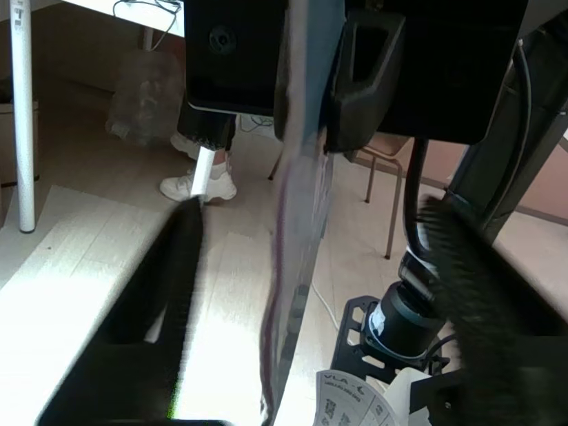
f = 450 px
Q1. the depth at the spot at column 52, row 92? (Unit: m)
A1. 2.01 m.

Q2. Compute the depth difference, the spot at column 49, row 170 minus the spot at column 248, row 393. (Unit: m)
A2. 0.44 m.

Q3. Which has the larger depth value, the spot at column 41, row 50 or the spot at column 29, row 296?
A3. The spot at column 41, row 50.

Q4. What depth does the camera see the spot at column 88, row 80 at? (Unit: m)
A4. 2.16 m.

